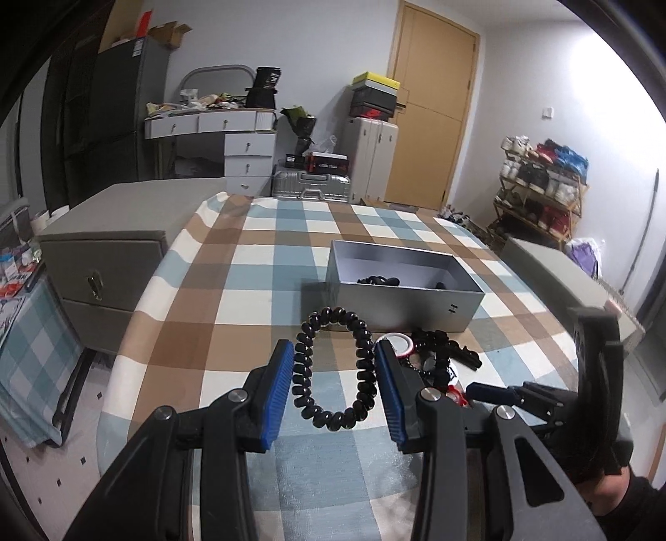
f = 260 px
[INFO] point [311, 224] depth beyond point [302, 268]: 5.6 inches
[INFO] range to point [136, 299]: 14.8 inches
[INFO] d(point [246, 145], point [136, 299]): 56.2 inches
